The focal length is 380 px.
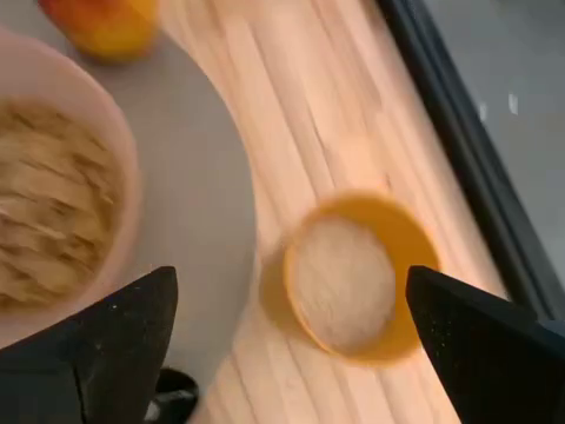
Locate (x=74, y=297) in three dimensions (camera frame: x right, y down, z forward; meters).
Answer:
(-0.118, 0.049, 0.209)

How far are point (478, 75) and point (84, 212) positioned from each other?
178.2cm

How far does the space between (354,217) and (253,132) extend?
0.433 feet

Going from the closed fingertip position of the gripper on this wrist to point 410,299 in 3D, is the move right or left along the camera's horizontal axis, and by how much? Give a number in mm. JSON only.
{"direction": "right", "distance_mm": 31}

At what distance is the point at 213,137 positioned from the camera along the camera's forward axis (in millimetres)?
287

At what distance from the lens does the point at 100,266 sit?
0.212 meters

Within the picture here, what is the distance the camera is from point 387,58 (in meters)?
0.365

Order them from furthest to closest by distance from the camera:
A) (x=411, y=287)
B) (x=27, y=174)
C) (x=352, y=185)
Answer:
(x=352, y=185), (x=27, y=174), (x=411, y=287)

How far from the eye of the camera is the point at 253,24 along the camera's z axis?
0.331 m

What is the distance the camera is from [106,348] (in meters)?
0.065

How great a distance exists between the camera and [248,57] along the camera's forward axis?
319 mm

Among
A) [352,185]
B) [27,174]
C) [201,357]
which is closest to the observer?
[27,174]

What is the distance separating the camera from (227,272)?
0.856 ft

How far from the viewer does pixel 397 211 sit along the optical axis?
19.5 cm

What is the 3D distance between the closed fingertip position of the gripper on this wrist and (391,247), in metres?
0.111

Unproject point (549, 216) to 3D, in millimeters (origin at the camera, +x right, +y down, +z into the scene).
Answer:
(1016, 16, 1496)

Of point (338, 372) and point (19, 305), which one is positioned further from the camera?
point (338, 372)

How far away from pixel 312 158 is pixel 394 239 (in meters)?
0.126

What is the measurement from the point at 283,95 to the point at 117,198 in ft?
0.547

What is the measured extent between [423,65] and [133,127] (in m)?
0.261

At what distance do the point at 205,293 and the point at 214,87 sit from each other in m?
0.161

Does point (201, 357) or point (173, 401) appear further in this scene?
point (201, 357)

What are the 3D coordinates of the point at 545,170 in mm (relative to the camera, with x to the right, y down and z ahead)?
(1046, -166, 1561)

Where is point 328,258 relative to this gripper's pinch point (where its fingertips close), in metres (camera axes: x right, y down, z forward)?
(0.020, 0.005, 0.092)

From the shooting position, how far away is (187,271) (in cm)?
25.3

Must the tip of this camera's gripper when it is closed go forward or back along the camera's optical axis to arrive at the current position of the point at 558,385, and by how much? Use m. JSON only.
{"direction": "back", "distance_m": 0.048}

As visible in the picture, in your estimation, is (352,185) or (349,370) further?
(352,185)
